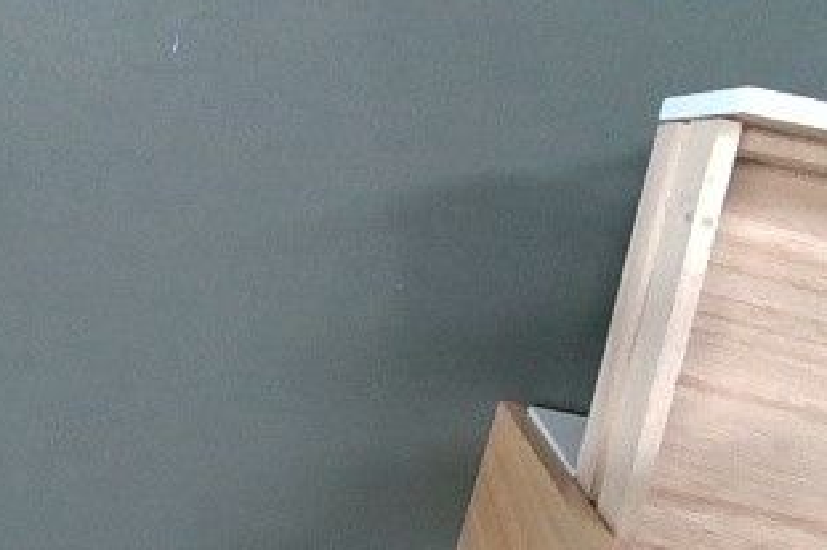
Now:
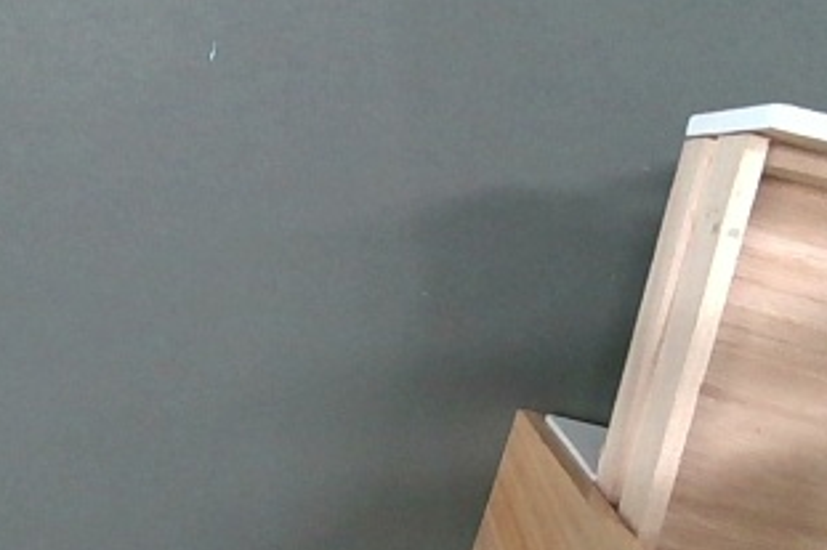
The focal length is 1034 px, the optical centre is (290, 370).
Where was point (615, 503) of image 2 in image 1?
[594, 500]
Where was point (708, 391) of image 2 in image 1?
[686, 383]
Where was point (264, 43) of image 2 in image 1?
[228, 33]
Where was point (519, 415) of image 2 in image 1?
[500, 408]
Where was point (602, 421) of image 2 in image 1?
[583, 412]
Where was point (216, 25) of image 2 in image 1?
[178, 15]
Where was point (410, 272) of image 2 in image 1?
[386, 264]
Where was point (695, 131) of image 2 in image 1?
[668, 115]
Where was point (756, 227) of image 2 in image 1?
[733, 212]
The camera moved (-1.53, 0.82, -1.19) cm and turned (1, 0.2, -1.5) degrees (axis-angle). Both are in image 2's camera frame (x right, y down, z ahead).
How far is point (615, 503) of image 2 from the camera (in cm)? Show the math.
In image 1: (594, 500)
Lens distortion: small
Corrected for the turn = (594, 500) rotated by (-1, -0.2, 1.5) degrees = (587, 526)
Parallax in x = 587 - 615 = -28 px
Pixels from centre = 587 - 290 = 297 px
Depth = (focal length * move right - pixels from centre * move ahead) / parallax = (1034 * (-1.53) - 297 * (-1.19)) / (-28) = (-1582.02 - (-353.43)) / (-28) = -1228.59 / (-28) = 43.9 cm
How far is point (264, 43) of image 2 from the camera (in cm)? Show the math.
In image 1: (228, 33)
Lens distortion: small
Corrected for the turn = (228, 33) rotated by (-1, -0.2, 1.5) degrees = (233, 51)
Parallax in x = 233 - 264 = -31 px
Pixels from centre = 233 - 290 = -57 px
Depth = (focal length * move right - pixels from centre * move ahead) / parallax = (1034 * (-1.53) - (-57) * (-1.19)) / (-31) = (-1582.02 - 67.83) / (-31) = -1649.85 / (-31) = 53.2 cm
